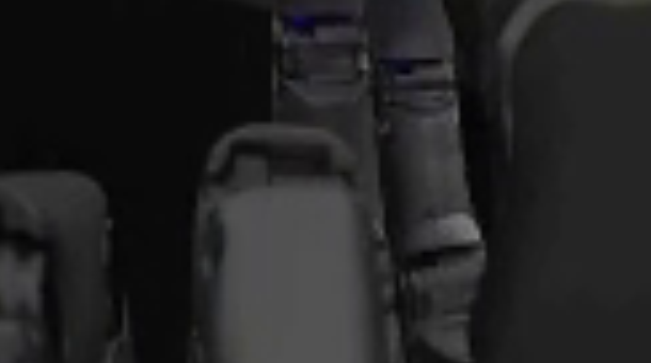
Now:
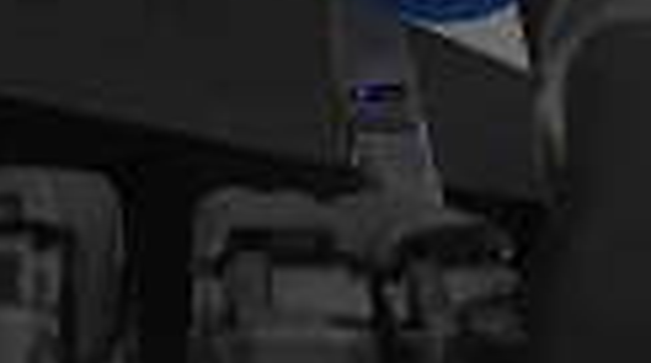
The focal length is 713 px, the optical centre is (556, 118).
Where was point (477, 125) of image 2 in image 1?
out of view
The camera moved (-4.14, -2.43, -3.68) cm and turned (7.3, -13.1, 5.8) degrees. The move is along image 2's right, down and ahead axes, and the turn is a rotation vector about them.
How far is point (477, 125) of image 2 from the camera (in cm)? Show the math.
Match in image 1: out of view, so can't triangulate
Depth by eye ≈ 29.7 cm
